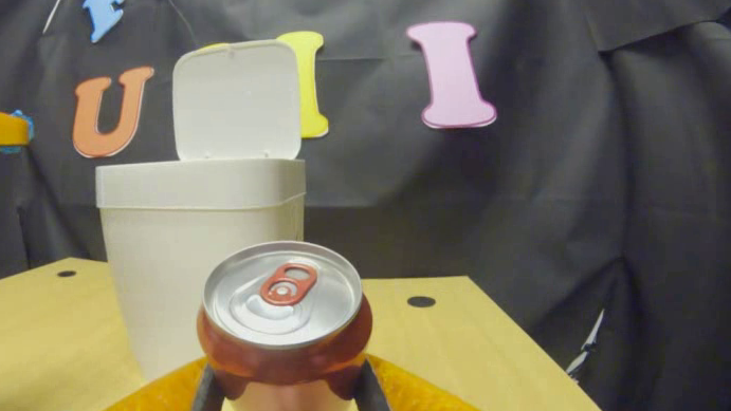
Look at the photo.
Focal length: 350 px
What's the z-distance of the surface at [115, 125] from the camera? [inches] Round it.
28in

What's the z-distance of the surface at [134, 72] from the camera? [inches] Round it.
28in

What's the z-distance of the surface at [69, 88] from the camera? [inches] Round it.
28in

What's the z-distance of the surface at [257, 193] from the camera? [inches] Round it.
10in

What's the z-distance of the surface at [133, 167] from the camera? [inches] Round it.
10in

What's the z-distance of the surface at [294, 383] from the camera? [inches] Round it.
3in

